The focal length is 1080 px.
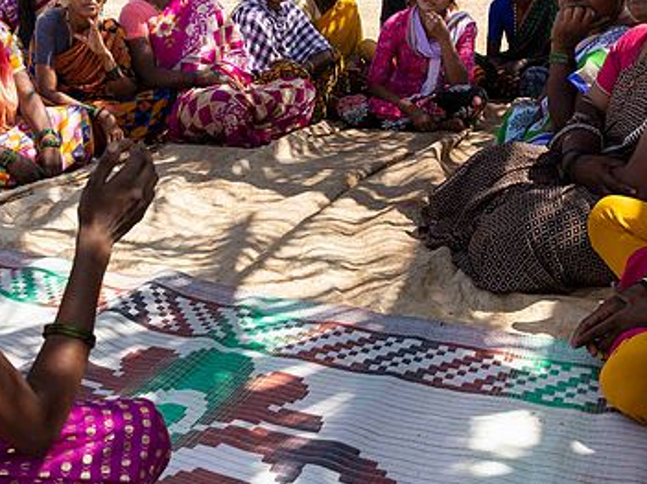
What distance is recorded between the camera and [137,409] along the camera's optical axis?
2.30 metres

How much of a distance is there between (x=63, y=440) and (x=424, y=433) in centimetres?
120

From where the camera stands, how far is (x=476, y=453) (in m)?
2.93

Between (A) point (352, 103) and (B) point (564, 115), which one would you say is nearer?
(B) point (564, 115)

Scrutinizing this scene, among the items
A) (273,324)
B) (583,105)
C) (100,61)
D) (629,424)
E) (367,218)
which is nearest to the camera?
(629,424)

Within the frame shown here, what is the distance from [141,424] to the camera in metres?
2.26

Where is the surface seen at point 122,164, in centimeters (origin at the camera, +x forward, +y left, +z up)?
(225, 42, 16)

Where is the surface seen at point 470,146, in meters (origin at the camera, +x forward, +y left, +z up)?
(6.68, -0.87, 0.57)

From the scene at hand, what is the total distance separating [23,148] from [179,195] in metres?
1.07

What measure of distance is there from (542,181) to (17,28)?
4.10 metres

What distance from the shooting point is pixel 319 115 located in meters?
7.48

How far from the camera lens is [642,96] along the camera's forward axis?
4108 mm

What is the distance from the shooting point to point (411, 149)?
21.5 ft

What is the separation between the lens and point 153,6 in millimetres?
6948

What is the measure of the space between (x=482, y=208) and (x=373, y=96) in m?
2.95

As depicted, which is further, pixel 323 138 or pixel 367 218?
pixel 323 138

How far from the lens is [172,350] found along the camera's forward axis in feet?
11.5

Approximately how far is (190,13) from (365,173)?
1.82m

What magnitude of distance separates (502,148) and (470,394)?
1.82m

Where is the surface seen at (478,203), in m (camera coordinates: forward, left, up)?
(4.59, -0.63, 0.16)

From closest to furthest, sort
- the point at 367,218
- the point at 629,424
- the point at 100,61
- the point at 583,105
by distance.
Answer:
the point at 629,424 → the point at 583,105 → the point at 367,218 → the point at 100,61

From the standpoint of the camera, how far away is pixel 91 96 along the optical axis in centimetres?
670
